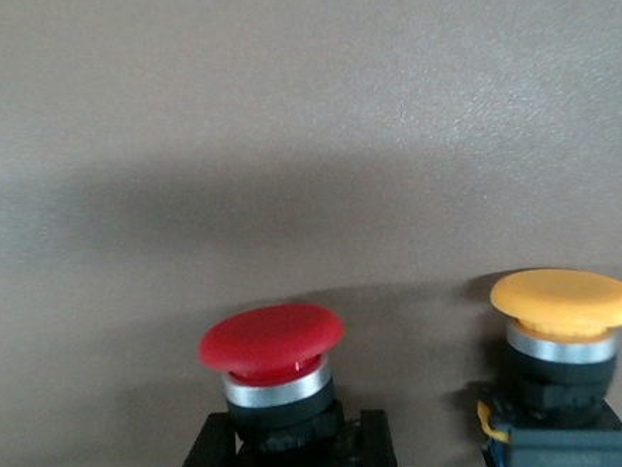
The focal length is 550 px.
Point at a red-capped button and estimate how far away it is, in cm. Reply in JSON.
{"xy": [274, 344], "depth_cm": 13.6}
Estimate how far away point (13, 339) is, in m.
0.18
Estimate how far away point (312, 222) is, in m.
0.17
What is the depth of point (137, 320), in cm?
17.4
